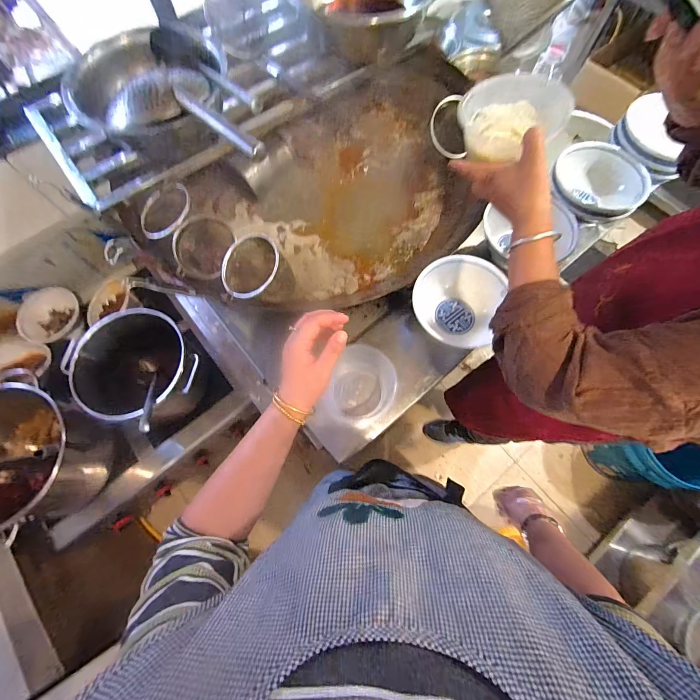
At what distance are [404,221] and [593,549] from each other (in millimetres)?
1340

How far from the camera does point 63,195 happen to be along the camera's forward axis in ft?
3.207

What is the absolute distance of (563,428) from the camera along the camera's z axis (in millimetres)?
744

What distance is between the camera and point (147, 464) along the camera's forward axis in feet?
3.339

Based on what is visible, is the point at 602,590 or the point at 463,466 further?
the point at 463,466

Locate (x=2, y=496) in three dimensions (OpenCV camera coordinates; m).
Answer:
(-0.873, 0.367, 0.841)

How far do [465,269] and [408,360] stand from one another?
0.221 metres

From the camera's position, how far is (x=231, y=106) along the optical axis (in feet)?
2.613

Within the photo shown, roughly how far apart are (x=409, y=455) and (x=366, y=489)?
0.949 m

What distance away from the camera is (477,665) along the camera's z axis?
0.629ft

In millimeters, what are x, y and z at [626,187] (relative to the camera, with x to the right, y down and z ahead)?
(570, -335, 690)

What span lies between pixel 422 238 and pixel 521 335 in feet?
1.693

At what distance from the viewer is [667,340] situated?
345mm

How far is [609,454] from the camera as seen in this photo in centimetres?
122.0

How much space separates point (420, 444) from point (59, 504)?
118.5cm

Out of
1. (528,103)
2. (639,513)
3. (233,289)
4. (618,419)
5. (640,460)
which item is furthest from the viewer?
(639,513)

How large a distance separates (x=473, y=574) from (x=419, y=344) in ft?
1.619

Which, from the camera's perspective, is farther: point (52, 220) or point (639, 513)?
point (639, 513)

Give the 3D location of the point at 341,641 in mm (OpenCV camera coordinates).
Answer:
(-5, 184, 211)

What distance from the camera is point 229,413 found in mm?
1069

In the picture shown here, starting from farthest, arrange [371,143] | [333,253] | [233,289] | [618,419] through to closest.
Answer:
[371,143] > [333,253] > [233,289] > [618,419]

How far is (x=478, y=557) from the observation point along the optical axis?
0.266 meters
